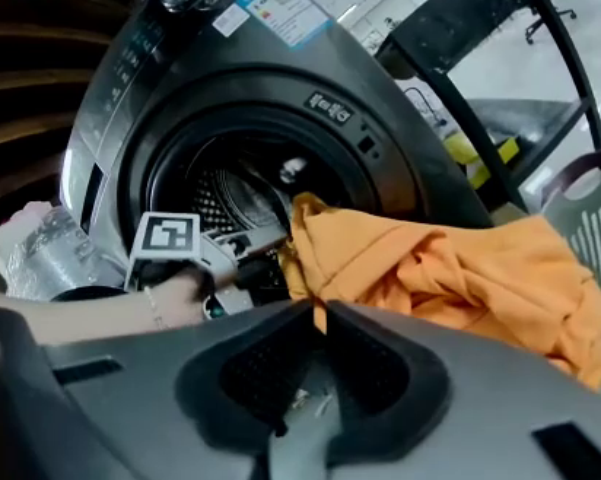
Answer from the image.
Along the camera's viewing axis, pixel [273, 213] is 794 mm out.
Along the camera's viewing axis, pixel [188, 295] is 221 mm out.
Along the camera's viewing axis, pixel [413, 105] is 220 mm out.
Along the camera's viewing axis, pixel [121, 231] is 328 mm out.
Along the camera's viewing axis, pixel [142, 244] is 198 mm out.
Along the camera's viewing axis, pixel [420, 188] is 271 mm out.
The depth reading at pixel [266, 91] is 224 mm.
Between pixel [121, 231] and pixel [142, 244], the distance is 197 mm.
